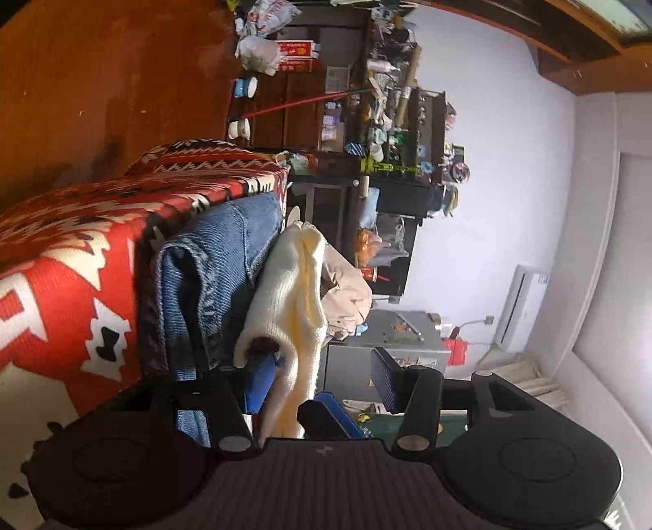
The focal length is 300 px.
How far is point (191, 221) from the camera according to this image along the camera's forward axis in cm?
14.5

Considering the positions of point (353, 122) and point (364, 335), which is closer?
point (353, 122)

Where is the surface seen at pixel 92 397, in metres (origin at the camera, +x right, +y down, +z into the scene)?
(-0.091, 0.044, 0.086)

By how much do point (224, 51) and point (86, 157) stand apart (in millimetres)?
1013

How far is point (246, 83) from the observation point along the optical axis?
4.430 feet

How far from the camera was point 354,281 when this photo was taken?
1282mm

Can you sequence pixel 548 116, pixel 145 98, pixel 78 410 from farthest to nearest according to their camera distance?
pixel 548 116, pixel 145 98, pixel 78 410

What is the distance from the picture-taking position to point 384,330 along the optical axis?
80.07 inches

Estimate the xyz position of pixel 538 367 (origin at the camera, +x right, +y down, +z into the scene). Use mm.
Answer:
(1982, 776, 2224)

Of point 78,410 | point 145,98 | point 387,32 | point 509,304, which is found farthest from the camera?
point 509,304

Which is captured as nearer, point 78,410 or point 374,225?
point 78,410

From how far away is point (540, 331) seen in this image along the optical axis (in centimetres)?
226.9

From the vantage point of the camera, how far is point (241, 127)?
4.667ft

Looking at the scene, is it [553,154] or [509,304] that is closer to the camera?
[553,154]

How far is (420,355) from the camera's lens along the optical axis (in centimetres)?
183.7

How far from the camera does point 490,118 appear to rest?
1.73 m

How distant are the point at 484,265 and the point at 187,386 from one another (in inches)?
98.36

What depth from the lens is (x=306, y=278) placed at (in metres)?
0.24

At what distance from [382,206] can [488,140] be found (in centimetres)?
106.8

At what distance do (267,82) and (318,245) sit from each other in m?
1.59

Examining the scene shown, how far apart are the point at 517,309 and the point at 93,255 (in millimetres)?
2808

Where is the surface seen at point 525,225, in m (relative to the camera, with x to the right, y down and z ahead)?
(1.632, -0.479, 2.050)

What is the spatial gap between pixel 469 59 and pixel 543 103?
0.75 meters
